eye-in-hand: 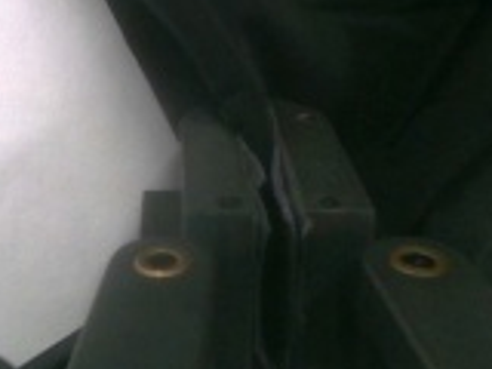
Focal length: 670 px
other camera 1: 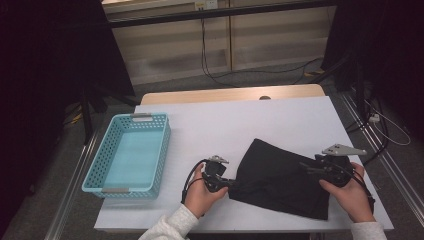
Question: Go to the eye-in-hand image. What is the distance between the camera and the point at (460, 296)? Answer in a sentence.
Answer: That's 6.9 cm.

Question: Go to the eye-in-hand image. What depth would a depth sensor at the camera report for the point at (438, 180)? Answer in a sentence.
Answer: It's about 14.9 cm away.

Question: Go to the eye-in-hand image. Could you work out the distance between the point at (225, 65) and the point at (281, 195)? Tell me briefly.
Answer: 2.3 cm or so.

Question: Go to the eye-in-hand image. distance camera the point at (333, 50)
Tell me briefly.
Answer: About 12.7 cm.

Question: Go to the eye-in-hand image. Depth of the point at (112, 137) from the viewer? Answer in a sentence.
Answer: It's roughly 10.8 cm from the lens.

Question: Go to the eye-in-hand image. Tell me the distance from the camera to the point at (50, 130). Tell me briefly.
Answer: Roughly 10.3 cm from the viewpoint.

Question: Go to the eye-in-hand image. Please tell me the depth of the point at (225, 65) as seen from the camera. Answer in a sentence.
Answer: Its depth is about 9.8 cm.

